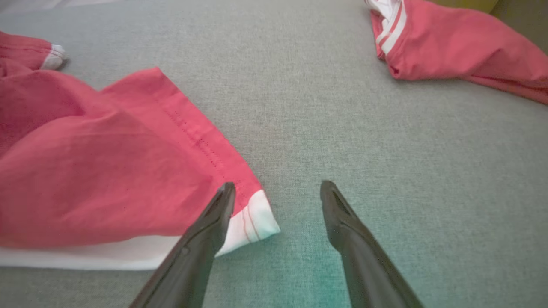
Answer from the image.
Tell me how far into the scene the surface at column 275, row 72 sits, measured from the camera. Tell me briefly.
Somewhere near 193 millimeters.

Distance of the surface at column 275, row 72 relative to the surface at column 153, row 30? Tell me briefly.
Somewhere around 156 millimeters.

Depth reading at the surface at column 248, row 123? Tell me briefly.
Approximately 163 millimeters.

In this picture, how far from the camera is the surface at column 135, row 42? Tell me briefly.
217 millimeters.

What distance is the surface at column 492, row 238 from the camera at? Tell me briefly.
It's 131 millimeters away.

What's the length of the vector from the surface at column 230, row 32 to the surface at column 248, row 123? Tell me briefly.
Looks like 135 millimeters.

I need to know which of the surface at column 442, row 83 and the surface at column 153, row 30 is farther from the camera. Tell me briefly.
The surface at column 153, row 30 is farther.

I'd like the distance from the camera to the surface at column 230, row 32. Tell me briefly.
The depth is 228 millimeters.

